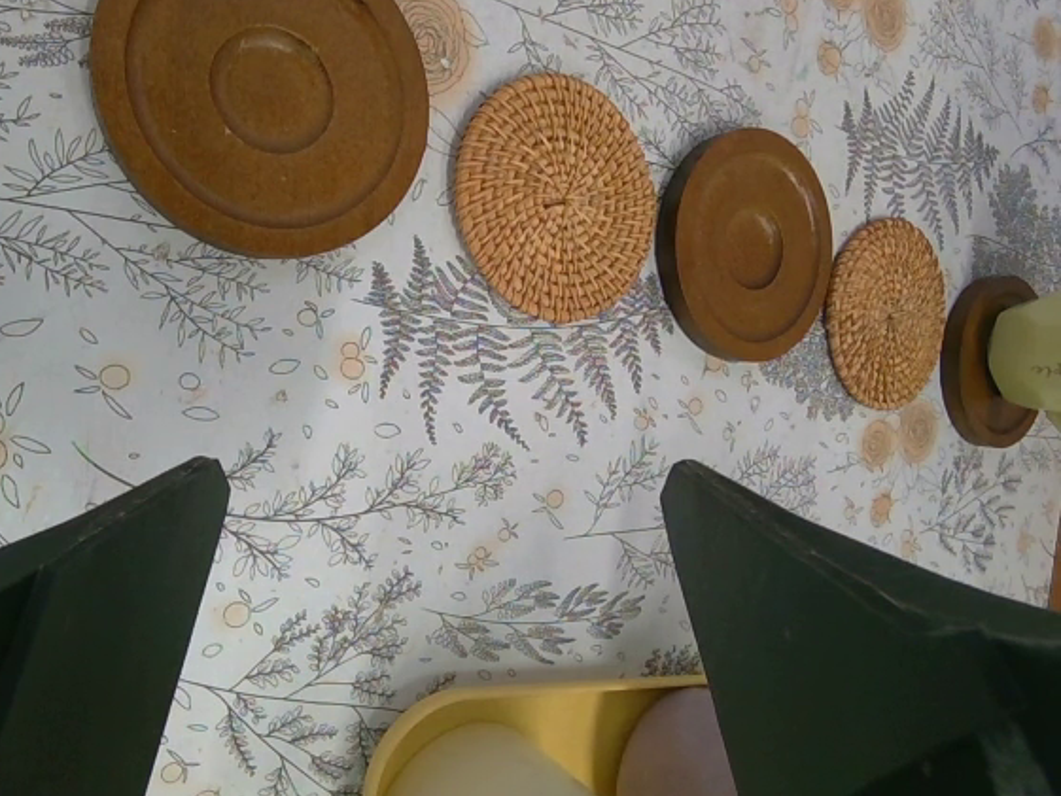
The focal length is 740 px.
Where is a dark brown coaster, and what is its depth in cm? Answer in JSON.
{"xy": [982, 415], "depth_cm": 45.2}
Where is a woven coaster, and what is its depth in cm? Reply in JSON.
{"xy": [555, 188], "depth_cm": 29.5}
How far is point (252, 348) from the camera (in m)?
0.247
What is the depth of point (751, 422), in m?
0.365
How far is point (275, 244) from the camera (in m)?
0.239
